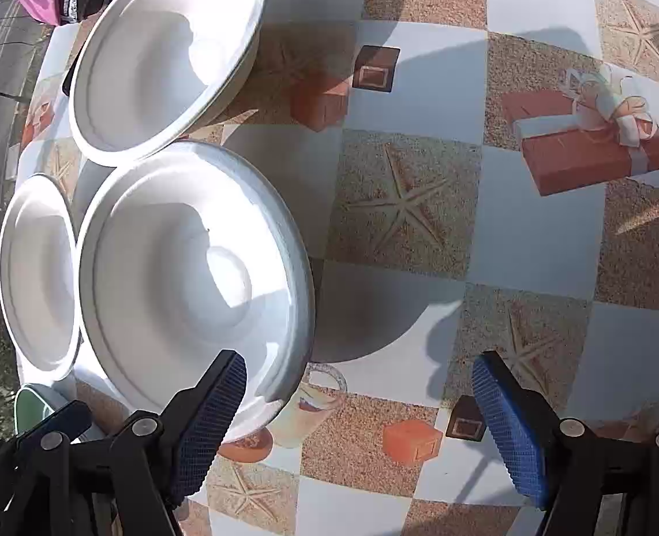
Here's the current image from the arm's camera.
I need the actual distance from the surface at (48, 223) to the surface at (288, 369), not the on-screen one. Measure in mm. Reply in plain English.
The segment joining the surface at (48, 223) and the surface at (288, 369) has a length of 230 mm.
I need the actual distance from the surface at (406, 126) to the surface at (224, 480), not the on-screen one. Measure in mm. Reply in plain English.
The segment joining the surface at (406, 126) and the surface at (224, 480) has a length of 222 mm.
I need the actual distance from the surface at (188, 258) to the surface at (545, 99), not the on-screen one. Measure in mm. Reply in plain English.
The segment joining the surface at (188, 258) and the surface at (545, 99) has a length of 191 mm.
